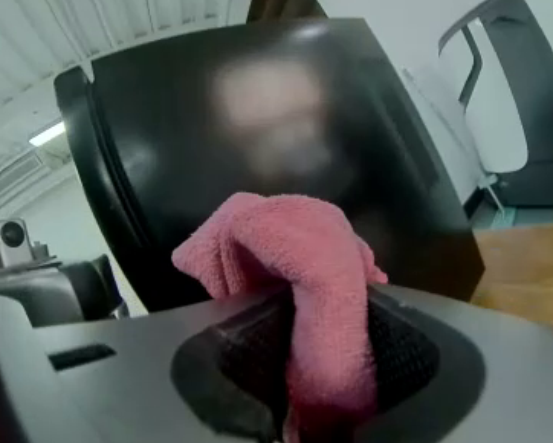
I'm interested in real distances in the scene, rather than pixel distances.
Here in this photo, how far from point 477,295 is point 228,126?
42.7 centimetres

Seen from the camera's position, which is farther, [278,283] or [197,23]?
[197,23]

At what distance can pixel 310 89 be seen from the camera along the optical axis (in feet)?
0.72

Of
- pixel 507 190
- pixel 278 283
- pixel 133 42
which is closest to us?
pixel 278 283

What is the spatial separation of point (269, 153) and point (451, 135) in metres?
1.46

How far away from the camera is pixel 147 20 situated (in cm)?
155.5

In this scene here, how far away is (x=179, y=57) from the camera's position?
7.10 inches

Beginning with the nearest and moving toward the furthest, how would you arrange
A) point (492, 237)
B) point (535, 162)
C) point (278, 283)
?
1. point (278, 283)
2. point (492, 237)
3. point (535, 162)

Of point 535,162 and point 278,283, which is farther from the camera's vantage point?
point 535,162

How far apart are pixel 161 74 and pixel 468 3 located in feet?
12.01

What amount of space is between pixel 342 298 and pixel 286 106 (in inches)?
7.59

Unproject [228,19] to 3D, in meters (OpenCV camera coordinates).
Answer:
(-0.564, -1.857, 1.697)

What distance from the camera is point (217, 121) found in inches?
7.57

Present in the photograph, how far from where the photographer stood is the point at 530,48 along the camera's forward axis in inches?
15.45

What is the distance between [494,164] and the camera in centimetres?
87.1

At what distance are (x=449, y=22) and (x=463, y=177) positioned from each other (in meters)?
1.61

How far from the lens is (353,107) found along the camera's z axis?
23.5 cm

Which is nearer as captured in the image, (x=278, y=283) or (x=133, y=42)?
(x=278, y=283)

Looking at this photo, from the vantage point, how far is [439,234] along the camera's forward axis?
26.9 cm

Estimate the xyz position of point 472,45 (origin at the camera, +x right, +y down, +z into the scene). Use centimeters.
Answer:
(89.4, -79.8, 61.6)

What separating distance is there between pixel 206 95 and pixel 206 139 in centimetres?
4.3

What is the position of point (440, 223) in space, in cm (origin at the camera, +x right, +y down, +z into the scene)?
(22.4, 1.2, 27.2)

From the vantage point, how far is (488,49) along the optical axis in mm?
563
